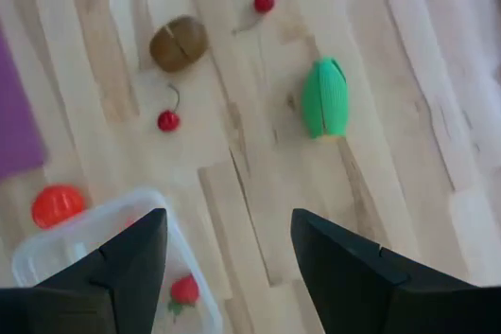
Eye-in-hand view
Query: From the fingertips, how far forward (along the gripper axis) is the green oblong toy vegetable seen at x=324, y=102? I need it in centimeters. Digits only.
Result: 23.2
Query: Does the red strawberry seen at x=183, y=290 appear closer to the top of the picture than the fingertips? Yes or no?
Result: No.
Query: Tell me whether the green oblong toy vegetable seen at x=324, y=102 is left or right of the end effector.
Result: right
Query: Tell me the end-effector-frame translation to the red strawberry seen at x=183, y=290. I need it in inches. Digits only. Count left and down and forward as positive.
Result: (1.6, 7.9, 7.5)
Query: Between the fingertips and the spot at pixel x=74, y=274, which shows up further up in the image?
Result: The fingertips.
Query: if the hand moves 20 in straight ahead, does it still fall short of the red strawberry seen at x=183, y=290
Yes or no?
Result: No.
